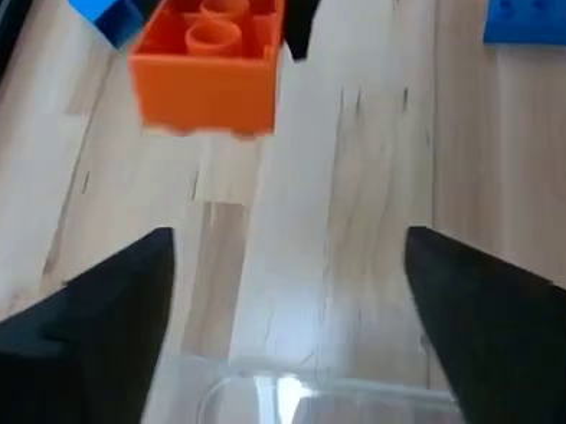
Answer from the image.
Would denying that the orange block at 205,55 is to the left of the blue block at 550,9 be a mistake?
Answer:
Yes
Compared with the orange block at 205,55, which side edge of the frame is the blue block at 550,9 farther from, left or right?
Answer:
Left
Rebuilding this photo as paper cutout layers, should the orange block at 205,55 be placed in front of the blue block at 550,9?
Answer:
Yes
